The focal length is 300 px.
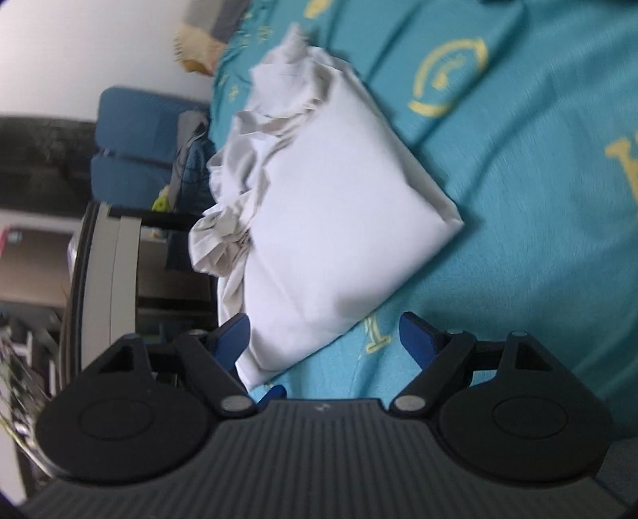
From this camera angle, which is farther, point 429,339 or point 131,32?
point 131,32

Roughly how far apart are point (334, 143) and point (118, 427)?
19.8 centimetres

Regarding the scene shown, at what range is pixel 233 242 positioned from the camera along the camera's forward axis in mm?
340

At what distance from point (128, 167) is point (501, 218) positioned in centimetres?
161.1

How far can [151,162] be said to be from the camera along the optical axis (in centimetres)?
131.2

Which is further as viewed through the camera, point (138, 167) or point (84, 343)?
point (138, 167)

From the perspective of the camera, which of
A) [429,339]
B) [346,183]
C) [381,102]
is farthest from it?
[381,102]

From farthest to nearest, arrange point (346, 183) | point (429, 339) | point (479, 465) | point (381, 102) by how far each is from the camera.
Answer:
point (381, 102) > point (346, 183) > point (429, 339) > point (479, 465)

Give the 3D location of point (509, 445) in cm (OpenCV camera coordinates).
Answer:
(3.4, 3.7, 3.8)

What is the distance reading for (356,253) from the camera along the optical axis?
175 mm

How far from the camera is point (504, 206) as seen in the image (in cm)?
13.4

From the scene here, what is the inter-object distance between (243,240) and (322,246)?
0.577 ft

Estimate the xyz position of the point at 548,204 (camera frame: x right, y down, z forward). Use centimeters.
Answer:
(10.9, -2.1, 11.4)

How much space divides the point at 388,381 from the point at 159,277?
1706 mm

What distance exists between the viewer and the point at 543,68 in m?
0.109

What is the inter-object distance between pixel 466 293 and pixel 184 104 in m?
1.449

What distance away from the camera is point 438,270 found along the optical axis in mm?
164

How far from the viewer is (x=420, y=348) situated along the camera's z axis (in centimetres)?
10.8

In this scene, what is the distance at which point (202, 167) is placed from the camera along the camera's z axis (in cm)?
105.8

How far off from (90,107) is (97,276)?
0.998 m

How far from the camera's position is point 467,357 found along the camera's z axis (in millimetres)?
77

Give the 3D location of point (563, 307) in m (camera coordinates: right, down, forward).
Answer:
(0.110, 0.028, 0.102)

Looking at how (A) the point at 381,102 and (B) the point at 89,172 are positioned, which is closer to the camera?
(A) the point at 381,102
